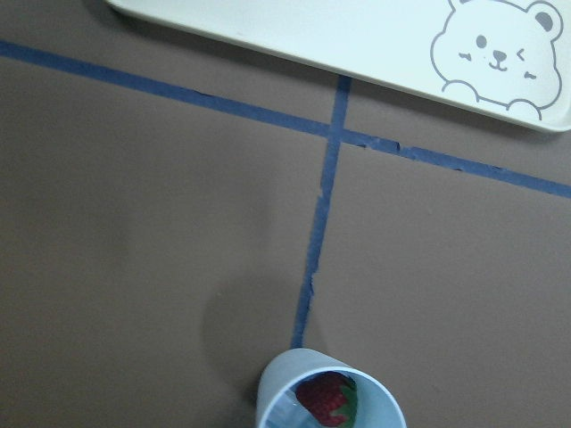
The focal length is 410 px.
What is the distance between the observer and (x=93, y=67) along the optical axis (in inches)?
10.84

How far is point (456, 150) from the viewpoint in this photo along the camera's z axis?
31.2 centimetres

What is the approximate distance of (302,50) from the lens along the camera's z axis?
0.973ft

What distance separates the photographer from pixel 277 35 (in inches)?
11.62

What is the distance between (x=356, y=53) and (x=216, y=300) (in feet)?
0.67

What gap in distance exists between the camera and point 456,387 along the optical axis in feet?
0.99

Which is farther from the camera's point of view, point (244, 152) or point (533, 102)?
point (533, 102)

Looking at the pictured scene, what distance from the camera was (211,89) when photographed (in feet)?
0.94

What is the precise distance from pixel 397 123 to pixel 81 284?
245mm

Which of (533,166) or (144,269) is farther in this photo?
(533,166)

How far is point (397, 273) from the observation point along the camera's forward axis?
0.30 metres

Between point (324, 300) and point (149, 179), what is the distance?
14.5cm

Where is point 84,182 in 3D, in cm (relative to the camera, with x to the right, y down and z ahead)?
(-13.1, -2.2, 27.1)

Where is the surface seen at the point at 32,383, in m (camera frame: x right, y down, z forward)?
(-0.159, 0.105, 0.258)

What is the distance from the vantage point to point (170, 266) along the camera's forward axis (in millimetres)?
276

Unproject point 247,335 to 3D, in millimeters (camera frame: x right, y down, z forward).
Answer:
(-26, 81, 280)

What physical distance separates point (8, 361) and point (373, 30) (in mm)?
333

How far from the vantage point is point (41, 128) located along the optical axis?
268 millimetres

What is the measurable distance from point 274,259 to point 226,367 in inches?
3.09

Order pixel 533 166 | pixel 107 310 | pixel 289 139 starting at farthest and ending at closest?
pixel 533 166 > pixel 289 139 > pixel 107 310

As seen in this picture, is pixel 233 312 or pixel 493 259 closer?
pixel 233 312

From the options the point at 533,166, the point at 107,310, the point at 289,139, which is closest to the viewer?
the point at 107,310

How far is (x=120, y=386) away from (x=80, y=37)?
0.758 ft
